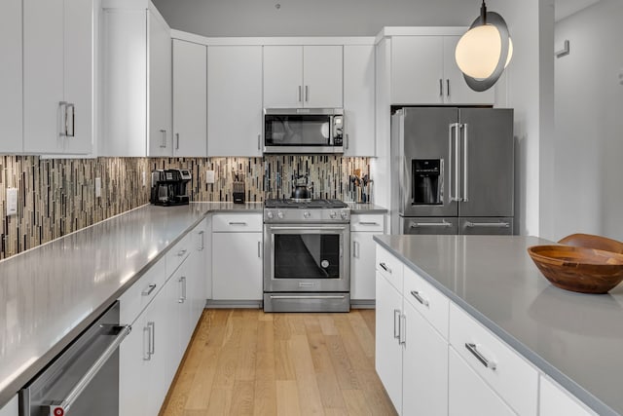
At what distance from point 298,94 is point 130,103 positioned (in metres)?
1.61

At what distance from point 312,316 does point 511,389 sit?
3209 millimetres

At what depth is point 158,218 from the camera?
12.1 ft

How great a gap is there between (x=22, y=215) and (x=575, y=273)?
7.21ft

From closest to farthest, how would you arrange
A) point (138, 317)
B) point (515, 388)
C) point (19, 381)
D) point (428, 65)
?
point (19, 381) → point (515, 388) → point (138, 317) → point (428, 65)

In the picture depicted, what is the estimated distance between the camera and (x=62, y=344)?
3.97 feet

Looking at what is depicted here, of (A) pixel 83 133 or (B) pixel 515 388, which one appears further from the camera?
(A) pixel 83 133

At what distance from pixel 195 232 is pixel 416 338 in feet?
6.71

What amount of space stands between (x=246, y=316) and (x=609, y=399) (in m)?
3.70

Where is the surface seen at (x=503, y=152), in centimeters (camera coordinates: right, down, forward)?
(149, -43, 407)

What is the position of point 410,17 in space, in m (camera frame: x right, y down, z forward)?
(0.95, -1.83, 5.06)

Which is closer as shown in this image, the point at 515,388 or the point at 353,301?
the point at 515,388

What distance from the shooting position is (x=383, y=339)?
274 centimetres

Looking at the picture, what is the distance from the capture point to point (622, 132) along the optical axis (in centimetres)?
478

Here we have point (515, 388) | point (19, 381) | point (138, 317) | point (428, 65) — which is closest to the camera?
point (19, 381)

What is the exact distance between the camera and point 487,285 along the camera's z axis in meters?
1.69

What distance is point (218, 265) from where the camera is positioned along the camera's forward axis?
14.7 ft

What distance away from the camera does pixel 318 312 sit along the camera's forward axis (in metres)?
4.46

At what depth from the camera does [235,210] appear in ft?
14.5

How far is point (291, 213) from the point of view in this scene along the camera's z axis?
4398 mm

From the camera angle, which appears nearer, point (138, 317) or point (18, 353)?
point (18, 353)

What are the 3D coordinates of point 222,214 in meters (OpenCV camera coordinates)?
(-0.76, 0.06, 4.49)

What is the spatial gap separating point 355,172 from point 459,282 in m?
3.33
